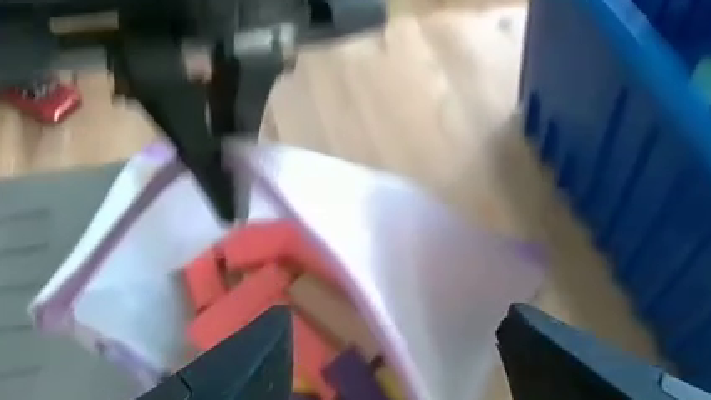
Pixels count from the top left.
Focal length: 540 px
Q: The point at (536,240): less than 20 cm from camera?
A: no
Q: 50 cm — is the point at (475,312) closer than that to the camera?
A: yes
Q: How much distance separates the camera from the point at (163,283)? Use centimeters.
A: 37.0
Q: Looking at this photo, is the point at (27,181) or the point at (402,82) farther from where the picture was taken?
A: point at (402,82)
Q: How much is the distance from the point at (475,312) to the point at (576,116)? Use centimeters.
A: 16.2
